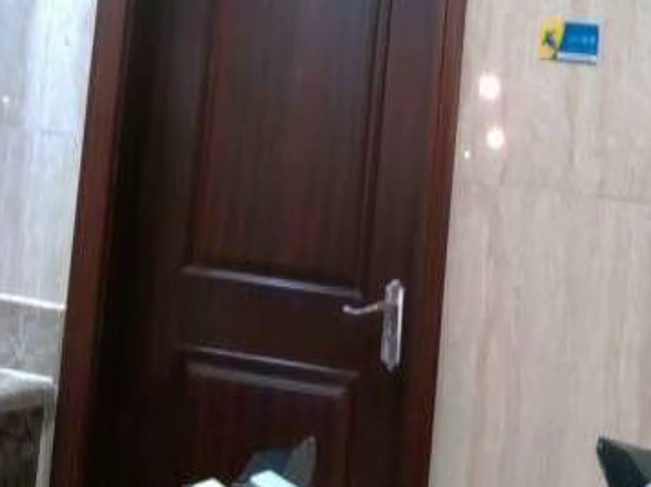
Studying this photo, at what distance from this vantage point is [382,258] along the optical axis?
1334 mm

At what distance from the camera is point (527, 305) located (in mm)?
1148

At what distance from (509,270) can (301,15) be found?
66.8 centimetres

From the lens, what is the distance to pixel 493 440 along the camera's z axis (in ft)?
3.757

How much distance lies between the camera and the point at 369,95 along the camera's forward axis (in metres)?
1.373

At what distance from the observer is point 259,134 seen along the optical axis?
1.438 m

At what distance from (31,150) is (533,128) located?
3.695 feet

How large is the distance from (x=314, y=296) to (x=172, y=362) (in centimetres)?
35.5

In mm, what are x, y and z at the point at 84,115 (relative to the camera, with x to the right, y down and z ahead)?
(-530, -216, 1460)

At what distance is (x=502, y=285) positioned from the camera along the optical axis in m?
1.165

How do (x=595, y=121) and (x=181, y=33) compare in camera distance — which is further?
(x=181, y=33)

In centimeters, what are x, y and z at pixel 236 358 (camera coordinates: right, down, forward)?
(-19.4, 19.7, 140.8)

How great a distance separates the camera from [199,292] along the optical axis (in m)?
1.445

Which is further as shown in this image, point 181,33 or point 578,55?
point 181,33

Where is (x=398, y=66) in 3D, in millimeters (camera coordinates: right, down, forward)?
(173, -304, 1359)

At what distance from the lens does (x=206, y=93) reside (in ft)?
4.854

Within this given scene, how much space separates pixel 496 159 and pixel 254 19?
2.102 feet

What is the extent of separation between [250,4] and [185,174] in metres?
0.339

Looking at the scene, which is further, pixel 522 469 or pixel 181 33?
pixel 181 33

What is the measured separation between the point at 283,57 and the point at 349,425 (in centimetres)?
65.7

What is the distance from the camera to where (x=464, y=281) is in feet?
3.895
